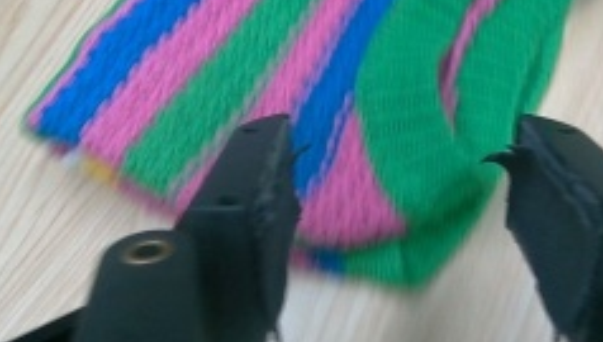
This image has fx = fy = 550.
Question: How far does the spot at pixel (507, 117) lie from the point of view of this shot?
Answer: 14.9 cm

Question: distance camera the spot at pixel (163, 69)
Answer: 17.0 cm

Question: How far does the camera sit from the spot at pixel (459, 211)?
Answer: 14.4 cm

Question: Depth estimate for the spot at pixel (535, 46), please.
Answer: 15.8 cm

